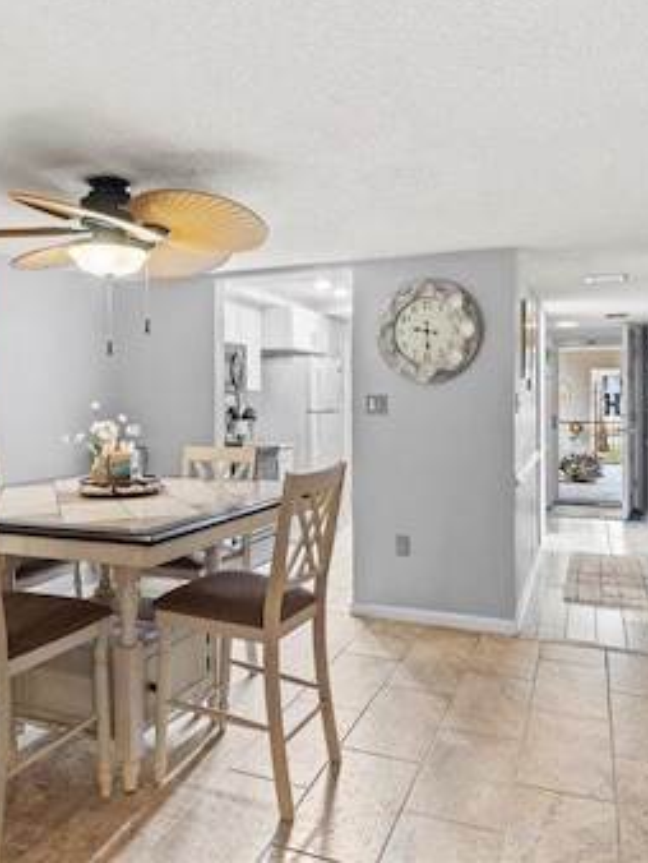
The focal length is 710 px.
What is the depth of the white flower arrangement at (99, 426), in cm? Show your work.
Opposite edges: (62, 441), (142, 429)
Physical size ≈ 34.1 cm
Apparent size = √((142 - 62)² + (441 - 429)²) = 81 px
Depth = focal length × physical size / apparent size = 710 × 34.1 / 81 = 298.9 cm
